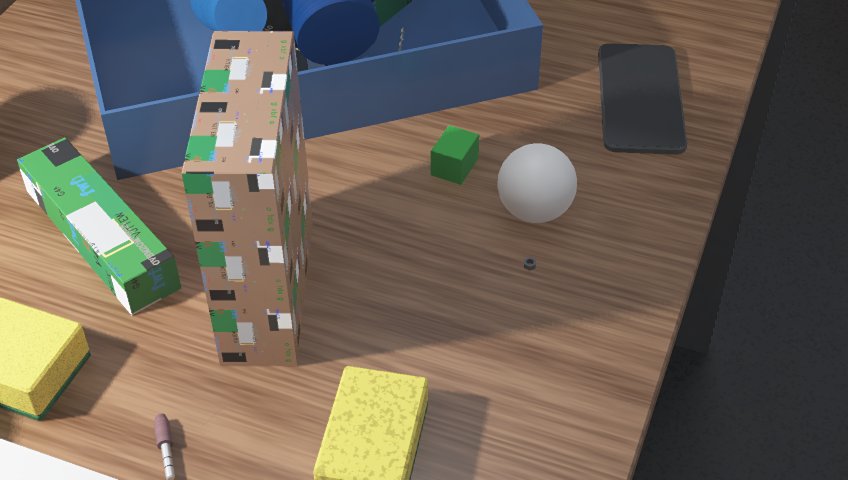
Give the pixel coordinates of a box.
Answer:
(251, 196)

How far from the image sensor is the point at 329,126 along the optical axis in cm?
112.5

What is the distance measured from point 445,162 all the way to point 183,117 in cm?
23.0

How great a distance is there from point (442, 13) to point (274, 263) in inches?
19.02

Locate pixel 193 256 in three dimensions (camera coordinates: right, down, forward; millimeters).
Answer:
(-192, 14, 1025)

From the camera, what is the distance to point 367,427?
0.864 meters

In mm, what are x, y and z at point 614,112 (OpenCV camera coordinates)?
(176, -118, 1138)

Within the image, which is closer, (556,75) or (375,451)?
(375,451)

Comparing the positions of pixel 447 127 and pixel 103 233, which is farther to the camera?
pixel 447 127

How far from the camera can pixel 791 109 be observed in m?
2.471

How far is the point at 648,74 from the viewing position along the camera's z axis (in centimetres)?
117.7

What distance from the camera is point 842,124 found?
2438mm

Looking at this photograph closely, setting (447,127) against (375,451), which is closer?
(375,451)

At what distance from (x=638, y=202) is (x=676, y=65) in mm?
191

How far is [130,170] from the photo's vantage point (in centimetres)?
108.7

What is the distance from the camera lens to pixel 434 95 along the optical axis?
1139 millimetres

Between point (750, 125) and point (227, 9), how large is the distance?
87.7 centimetres

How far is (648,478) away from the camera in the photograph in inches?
73.58
